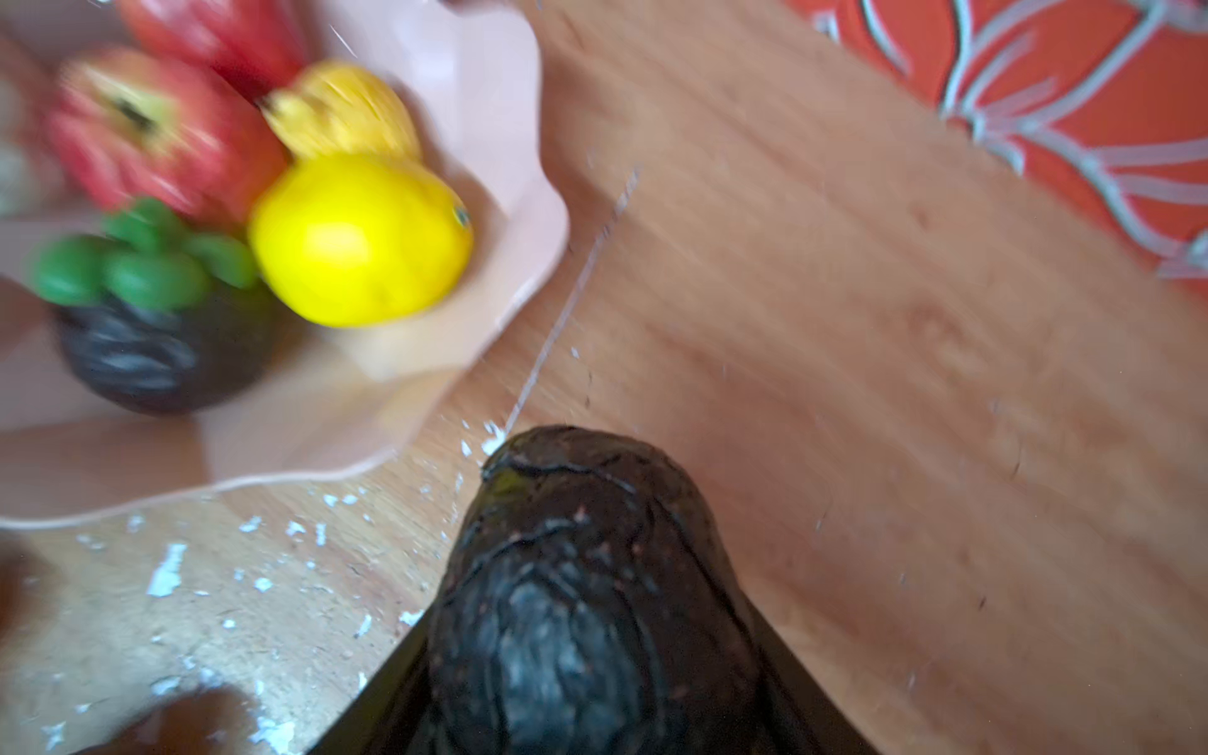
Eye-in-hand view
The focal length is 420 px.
Check whether the width of the yellow lemon @ column 358, row 231 is under 200 mm. Return a boolean. -> True
What depth would a depth sensor at the camera report for the red apple @ column 157, row 132? No need to be exact. -> Roughly 148 mm
The red apple @ column 157, row 132 is how far from the wrinkled yellow fruit @ column 341, row 111? No need to be exact. -> Roughly 60 mm
